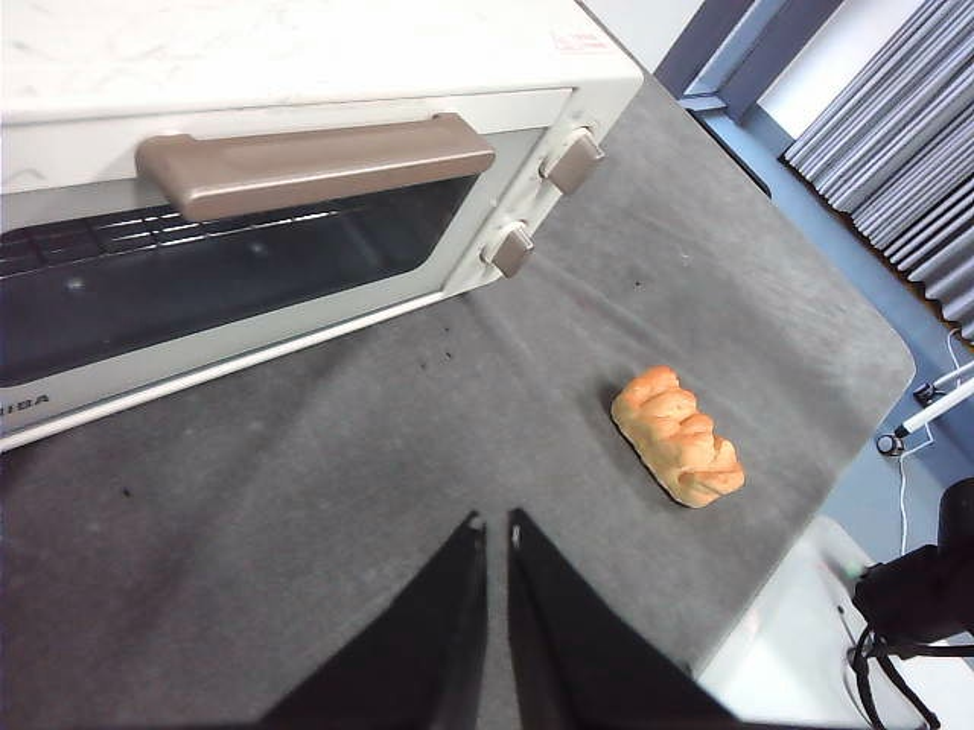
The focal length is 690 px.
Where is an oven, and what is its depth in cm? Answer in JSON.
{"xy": [276, 169], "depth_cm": 21.5}
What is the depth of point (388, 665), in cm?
7.5
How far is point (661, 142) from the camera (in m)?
0.86
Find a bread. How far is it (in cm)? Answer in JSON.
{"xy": [681, 435], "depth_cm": 48.3}
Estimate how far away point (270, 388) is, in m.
0.40
